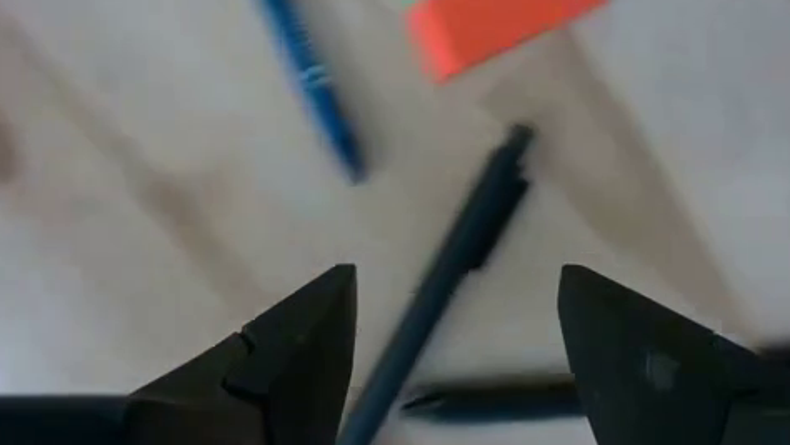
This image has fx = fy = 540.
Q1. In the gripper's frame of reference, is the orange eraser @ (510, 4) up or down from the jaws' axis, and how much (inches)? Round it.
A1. 2 inches up

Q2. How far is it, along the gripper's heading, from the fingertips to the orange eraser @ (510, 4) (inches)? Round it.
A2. about 2 inches

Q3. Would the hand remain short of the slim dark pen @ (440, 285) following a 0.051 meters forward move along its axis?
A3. no

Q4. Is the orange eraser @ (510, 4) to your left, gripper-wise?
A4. no

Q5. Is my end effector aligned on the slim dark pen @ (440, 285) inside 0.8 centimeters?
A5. no

